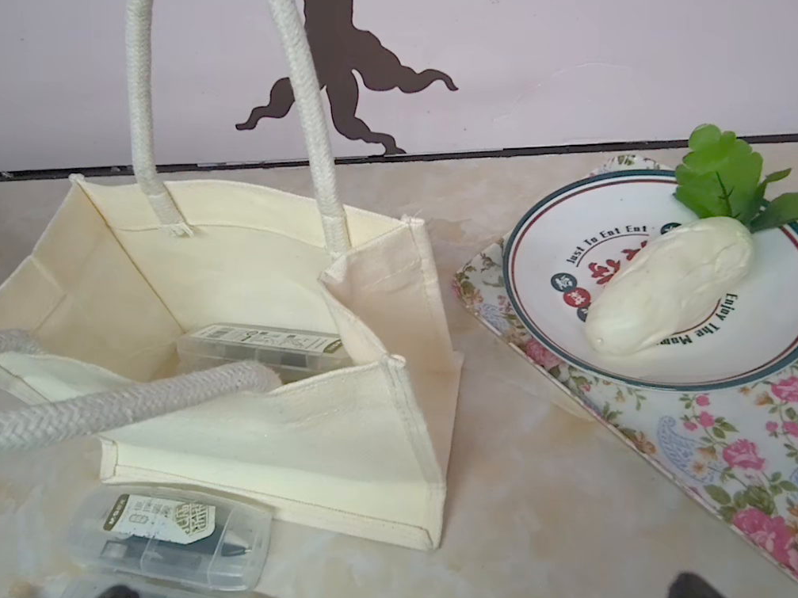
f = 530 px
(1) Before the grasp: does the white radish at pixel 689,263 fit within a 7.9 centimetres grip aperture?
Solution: Yes
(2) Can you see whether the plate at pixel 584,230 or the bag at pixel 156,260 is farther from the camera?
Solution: The plate
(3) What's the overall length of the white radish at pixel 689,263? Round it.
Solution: 12 centimetres
